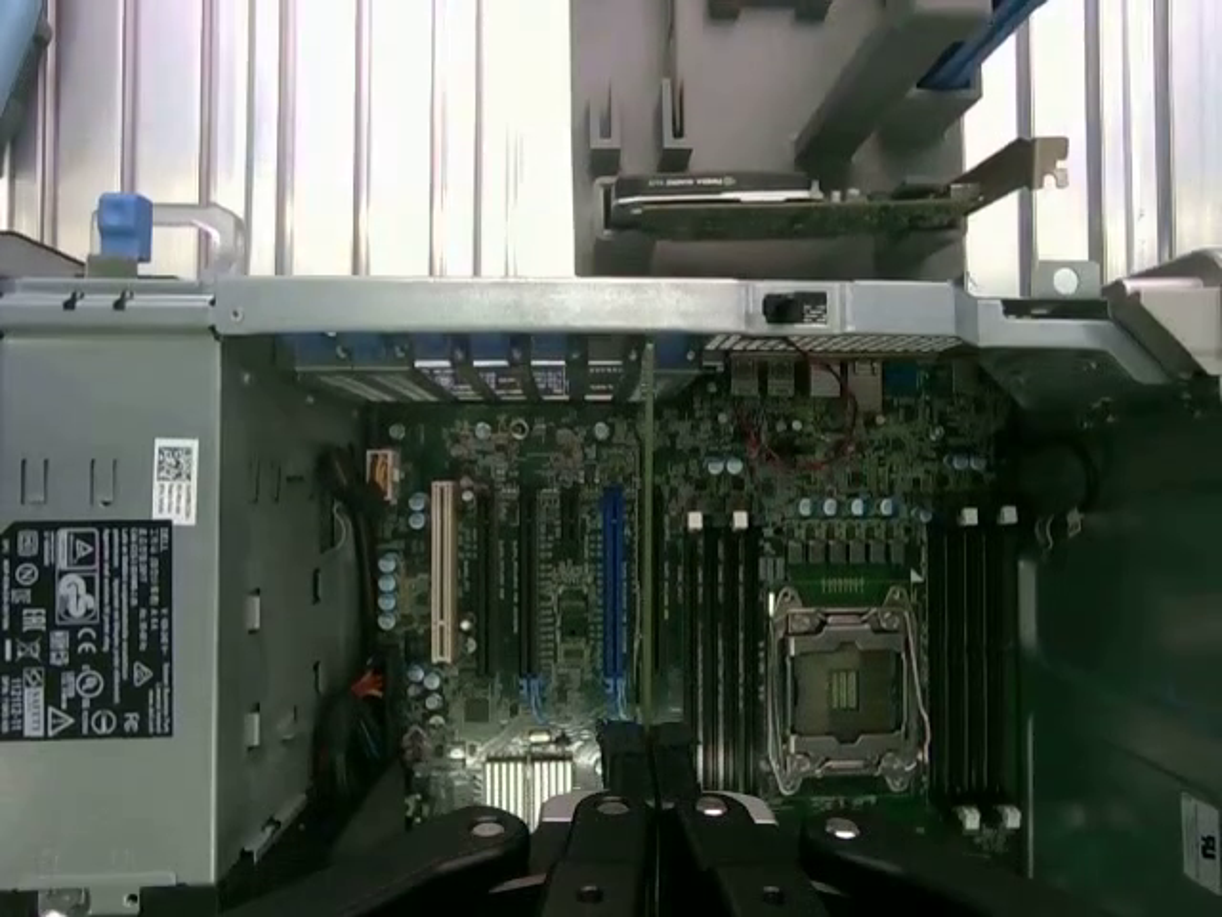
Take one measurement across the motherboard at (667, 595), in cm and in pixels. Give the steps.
Physical size ≈ 30.7 cm
Opposite edges: (379, 597), (998, 593)
Apparent size = √((998 − 379)² + (597 − 593)²) = 619 px
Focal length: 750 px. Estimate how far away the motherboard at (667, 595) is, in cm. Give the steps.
Depth = focal length × physical size / apparent size = 750 × 30.7 / 619 = 37.2 cm
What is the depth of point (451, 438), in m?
0.371
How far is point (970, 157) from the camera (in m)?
0.409
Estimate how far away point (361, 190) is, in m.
0.391
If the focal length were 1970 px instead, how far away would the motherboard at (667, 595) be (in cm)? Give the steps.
Depth = focal length × physical size / apparent size = 1970 × 30.7 / 619 = 97.7 cm
